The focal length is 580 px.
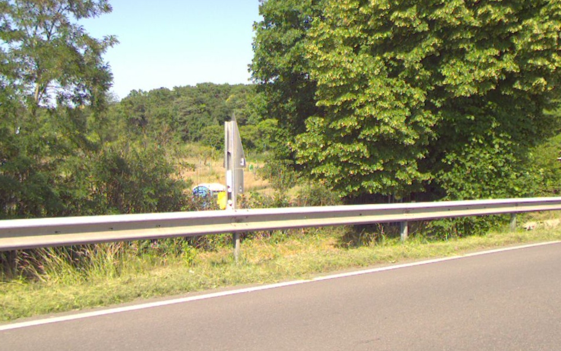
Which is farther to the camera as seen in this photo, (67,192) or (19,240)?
(67,192)

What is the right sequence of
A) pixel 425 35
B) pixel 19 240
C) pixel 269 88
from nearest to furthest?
pixel 19 240 → pixel 425 35 → pixel 269 88

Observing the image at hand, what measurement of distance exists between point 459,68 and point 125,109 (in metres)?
10.4

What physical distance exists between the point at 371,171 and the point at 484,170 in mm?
3319

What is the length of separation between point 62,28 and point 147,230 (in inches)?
356

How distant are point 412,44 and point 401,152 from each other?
282 centimetres

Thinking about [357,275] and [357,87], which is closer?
[357,275]

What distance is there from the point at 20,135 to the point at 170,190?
524 cm

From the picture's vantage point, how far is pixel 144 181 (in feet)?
57.9

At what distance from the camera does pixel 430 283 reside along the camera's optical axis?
301 inches

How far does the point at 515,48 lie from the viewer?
15.1m

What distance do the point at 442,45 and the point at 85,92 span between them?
9473 millimetres

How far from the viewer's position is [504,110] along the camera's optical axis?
17.7 m

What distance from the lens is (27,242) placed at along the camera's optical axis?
5902 millimetres

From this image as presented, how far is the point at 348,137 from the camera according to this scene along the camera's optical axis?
1639 cm

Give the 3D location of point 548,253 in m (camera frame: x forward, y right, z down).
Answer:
(10.47, 4.35, 1.24)

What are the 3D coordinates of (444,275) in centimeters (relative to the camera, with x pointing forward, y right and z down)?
(824, 215, 128)

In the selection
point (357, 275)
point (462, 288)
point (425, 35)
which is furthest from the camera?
point (425, 35)

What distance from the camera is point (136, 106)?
19.4 meters

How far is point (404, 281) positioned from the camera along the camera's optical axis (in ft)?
25.2

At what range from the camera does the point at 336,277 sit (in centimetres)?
773

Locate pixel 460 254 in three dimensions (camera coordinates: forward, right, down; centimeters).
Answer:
(1018, 290, 124)

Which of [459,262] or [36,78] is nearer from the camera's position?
[459,262]
